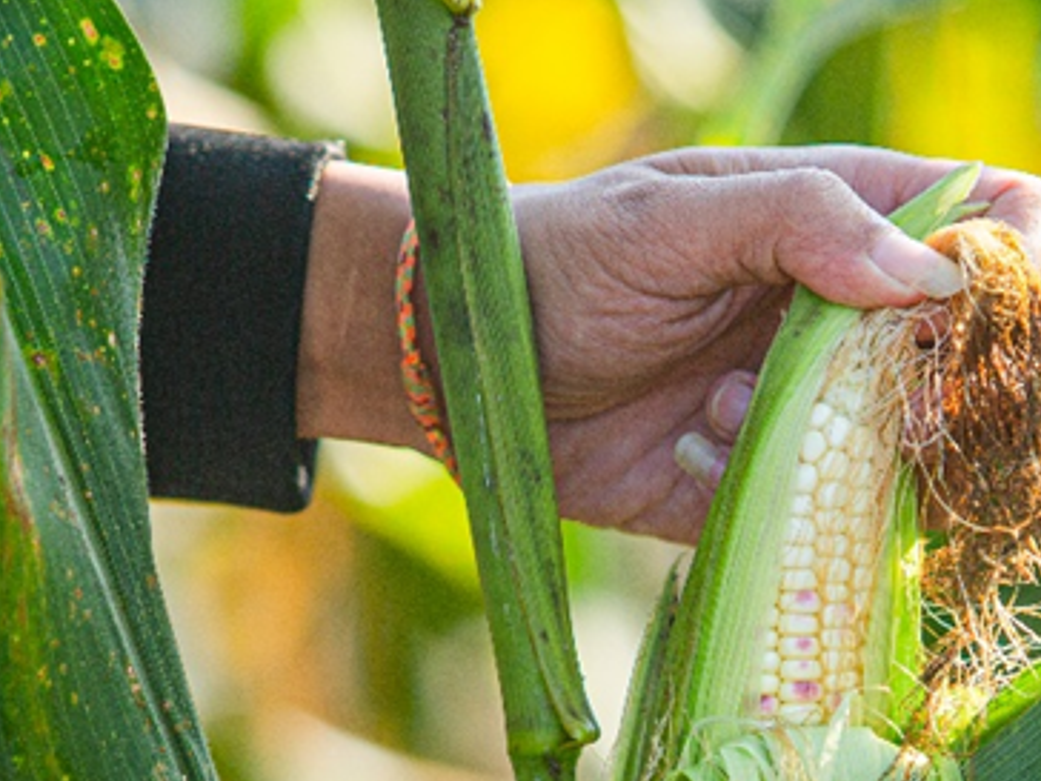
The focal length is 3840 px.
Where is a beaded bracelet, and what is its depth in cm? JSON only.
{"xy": [418, 361], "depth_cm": 94.9}
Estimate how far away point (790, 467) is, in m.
0.854
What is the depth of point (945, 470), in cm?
88.5
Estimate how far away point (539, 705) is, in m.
0.844
